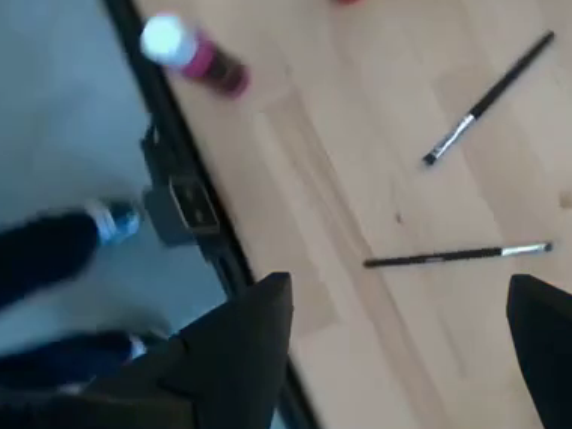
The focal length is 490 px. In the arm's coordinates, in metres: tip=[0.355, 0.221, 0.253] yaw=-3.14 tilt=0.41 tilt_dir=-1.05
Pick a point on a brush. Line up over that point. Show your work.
Brush: pixel (459, 256)
Where the gripper would land: (446, 234)
Gap right in the image: about 0.010 m
Gap up in the image: about -0.017 m
Image right, in the arm's axes = (cos(yaw), sin(yaw)) = (cos(-3.14), sin(-3.14)) = (-1.000, -0.002)
Image up, in the arm's axes = (-sin(yaw), cos(yaw)) = (0.002, -1.000)
Move = gap right * image right + gap up * image up = 0.010 * (-1.000, -0.002) + (-0.017) * (0.002, -1.000) = (-0.010, 0.017) m
Goal = tip + move = (0.355, 0.221) + (-0.010, 0.017) = (0.345, 0.238) m
Length of the move = sqrt((-0.010)^2 + 0.017^2) = 0.01972 m
Lined up before the move (within 0.02 m)? 0.01972 < 0.02, so yes
